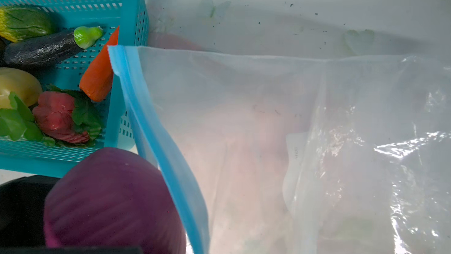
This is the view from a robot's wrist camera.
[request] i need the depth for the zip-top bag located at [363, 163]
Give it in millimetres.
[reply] approximately 243 mm
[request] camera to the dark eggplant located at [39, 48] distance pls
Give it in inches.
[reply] approximately 11.8 in
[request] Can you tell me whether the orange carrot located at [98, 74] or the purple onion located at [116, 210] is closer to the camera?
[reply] the purple onion
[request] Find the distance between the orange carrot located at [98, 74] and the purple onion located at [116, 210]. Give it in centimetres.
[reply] approximately 24.5 cm
